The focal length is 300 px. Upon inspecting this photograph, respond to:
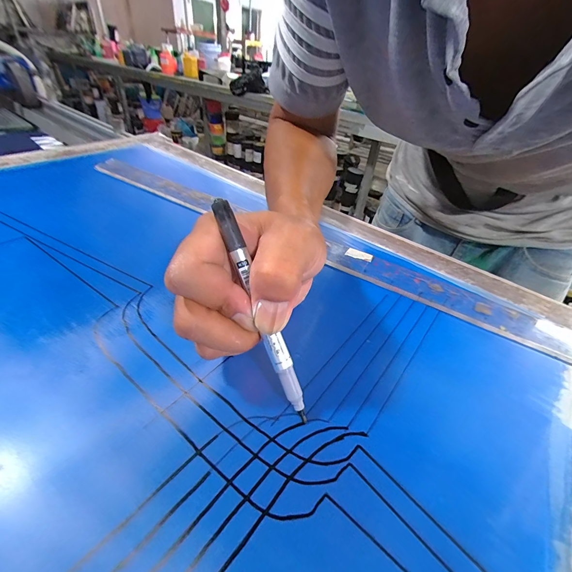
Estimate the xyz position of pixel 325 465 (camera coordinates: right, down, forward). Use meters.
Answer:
(0.020, 0.091, 0.149)

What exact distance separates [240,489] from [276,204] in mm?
196

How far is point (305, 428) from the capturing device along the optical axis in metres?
0.162

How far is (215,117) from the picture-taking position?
1.905 meters

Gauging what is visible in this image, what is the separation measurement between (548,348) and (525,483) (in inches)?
4.48

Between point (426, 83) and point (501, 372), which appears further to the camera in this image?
point (426, 83)

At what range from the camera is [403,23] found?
0.675ft

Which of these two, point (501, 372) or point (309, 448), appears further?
point (501, 372)

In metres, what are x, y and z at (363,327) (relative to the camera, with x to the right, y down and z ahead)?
(0.059, 0.031, 0.223)

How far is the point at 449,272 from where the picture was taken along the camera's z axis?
28.5 cm

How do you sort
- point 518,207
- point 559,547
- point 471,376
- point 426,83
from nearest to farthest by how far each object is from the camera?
1. point 559,547
2. point 471,376
3. point 426,83
4. point 518,207

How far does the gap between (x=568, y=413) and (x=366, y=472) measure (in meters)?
0.136

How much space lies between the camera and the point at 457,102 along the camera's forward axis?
0.218 m

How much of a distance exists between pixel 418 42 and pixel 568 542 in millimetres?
305

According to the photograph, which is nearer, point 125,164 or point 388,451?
point 388,451

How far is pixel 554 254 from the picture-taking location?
1.426 ft

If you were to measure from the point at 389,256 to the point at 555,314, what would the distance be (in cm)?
14.3

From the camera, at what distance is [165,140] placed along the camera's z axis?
494mm

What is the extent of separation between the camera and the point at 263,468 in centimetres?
14.5

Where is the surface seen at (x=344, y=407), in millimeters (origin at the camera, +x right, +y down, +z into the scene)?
(35, 72, 174)

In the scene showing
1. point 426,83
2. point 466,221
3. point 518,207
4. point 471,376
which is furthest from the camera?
point 466,221

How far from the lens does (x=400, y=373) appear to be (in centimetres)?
19.5

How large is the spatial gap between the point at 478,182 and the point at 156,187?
43.3 centimetres
